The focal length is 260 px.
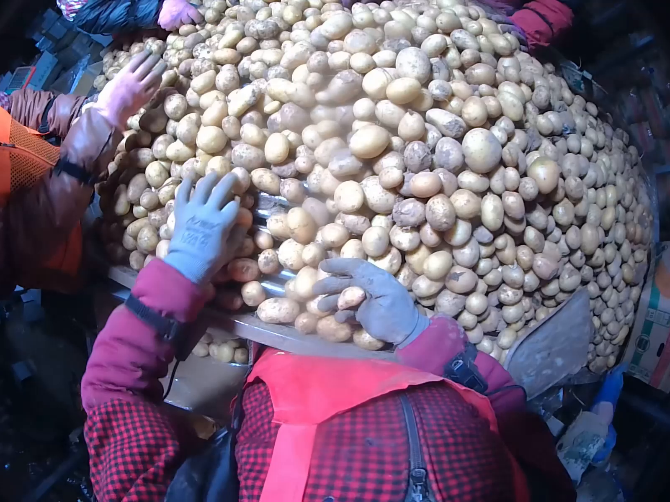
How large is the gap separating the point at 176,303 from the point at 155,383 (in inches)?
4.55

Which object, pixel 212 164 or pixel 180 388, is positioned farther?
pixel 180 388

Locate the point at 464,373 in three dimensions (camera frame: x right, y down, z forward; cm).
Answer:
(15.7, 14.6, 25.7)

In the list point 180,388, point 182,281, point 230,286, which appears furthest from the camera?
point 180,388

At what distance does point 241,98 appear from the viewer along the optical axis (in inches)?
14.03

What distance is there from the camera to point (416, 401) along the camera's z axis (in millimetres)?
186

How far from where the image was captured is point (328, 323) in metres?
0.393

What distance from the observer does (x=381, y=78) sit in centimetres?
29.2

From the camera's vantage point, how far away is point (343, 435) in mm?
149

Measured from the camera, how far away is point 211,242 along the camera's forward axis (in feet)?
0.988

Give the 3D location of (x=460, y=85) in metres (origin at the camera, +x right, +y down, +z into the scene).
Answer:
(0.181, -0.234, 0.279)

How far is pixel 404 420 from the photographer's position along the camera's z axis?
158mm

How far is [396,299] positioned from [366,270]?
2.03 inches

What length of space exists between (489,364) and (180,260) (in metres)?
0.443

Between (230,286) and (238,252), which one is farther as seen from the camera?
(230,286)

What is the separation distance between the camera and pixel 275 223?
15.60 inches

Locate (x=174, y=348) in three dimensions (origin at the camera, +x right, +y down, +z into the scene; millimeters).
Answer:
(-209, 129, 273)

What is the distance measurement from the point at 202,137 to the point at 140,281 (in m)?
0.245

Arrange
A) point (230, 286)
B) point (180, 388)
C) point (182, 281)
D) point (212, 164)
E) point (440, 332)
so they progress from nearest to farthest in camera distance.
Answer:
1. point (182, 281)
2. point (440, 332)
3. point (212, 164)
4. point (230, 286)
5. point (180, 388)

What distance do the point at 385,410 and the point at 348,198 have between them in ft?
0.825

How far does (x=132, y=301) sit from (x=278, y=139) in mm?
315

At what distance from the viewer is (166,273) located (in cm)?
25.2
